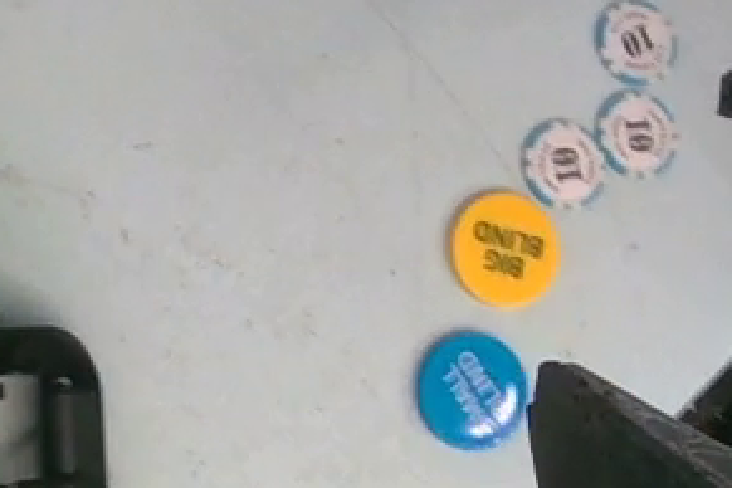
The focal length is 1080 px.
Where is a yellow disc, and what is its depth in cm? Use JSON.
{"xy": [504, 240], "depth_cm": 47.3}
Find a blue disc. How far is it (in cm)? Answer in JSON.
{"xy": [474, 383], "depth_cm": 46.4}
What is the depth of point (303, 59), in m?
0.465
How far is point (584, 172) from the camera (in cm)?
48.7
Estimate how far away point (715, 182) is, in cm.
50.4
